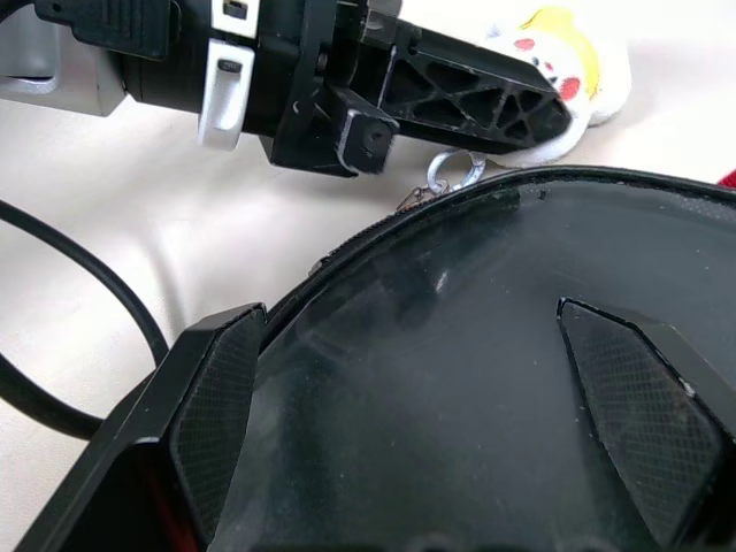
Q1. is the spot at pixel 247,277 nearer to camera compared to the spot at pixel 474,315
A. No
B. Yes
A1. A.

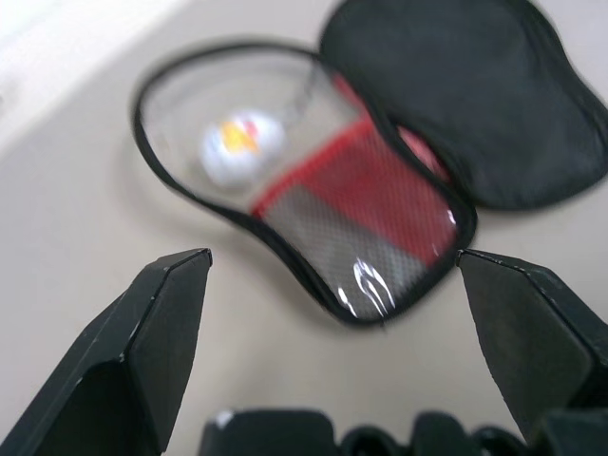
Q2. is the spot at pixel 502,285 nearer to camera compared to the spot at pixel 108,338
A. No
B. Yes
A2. A.

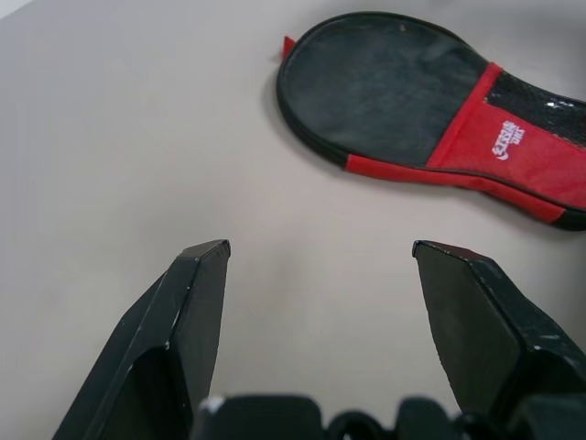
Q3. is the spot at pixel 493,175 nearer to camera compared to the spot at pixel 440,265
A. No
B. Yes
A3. A.

